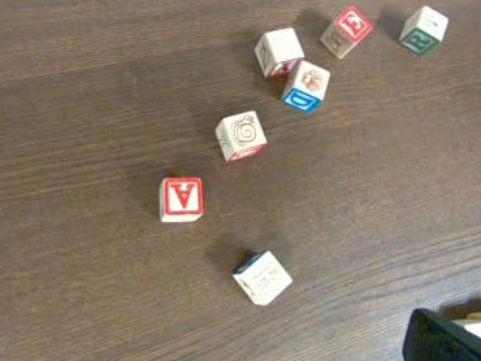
(1) How far above or below the gripper's pointing line does the green-marked cube sit in the in-hand camera in cm?
Solution: 3.1 cm up.
(2) How far does the TCP still need to travel forward to reach the level of the green-marked cube in cm?
Solution: 37.9 cm.
(3) Left of the end effector or right of it, where's the green-marked cube?
Solution: Right.
